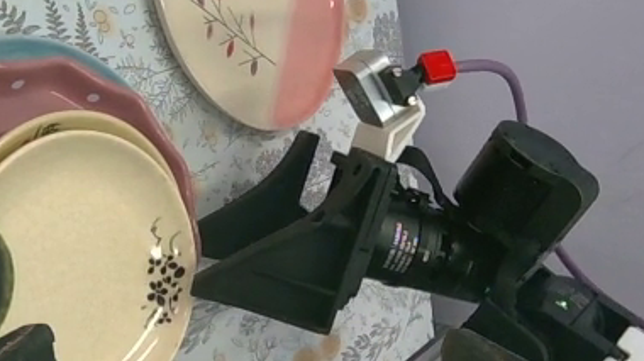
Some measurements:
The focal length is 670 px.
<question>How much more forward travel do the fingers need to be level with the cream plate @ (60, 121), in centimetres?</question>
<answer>about 16.7 centimetres</answer>
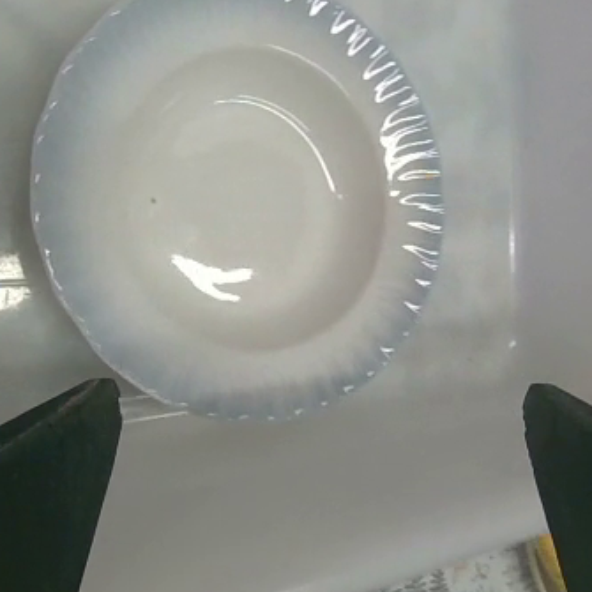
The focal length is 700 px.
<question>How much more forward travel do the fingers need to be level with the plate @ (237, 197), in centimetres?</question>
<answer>about 16.2 centimetres</answer>
